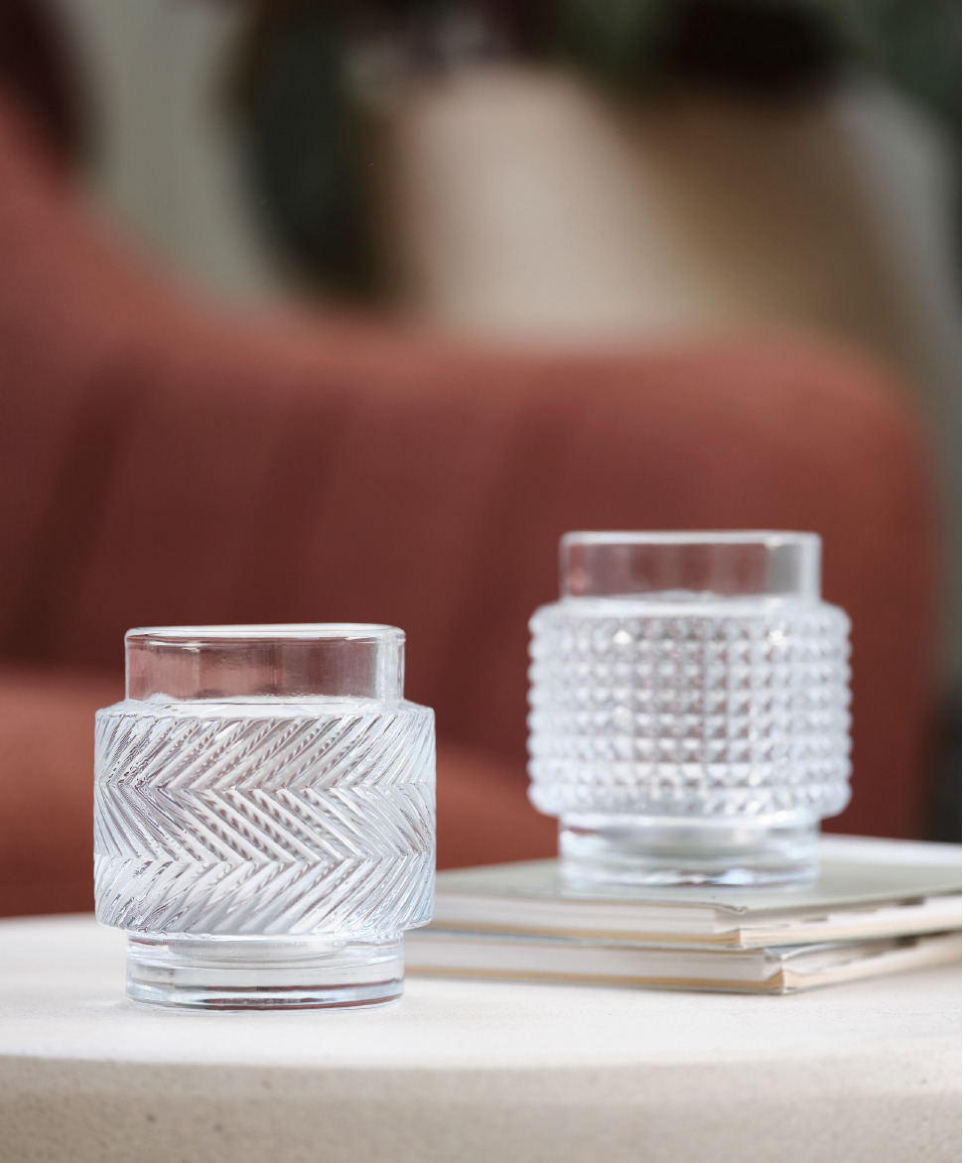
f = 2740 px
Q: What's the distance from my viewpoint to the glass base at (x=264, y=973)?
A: Around 25.4 inches.
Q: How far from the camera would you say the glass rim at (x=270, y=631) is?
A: Around 26.1 inches.
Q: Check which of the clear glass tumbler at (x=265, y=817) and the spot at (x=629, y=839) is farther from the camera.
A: The spot at (x=629, y=839).
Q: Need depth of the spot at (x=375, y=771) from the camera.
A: Around 26.0 inches.
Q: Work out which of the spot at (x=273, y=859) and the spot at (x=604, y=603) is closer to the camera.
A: The spot at (x=273, y=859).
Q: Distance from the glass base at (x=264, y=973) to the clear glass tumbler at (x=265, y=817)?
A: Around 1.5 inches.
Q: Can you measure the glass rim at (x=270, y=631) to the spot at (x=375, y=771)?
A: Around 1.7 inches.
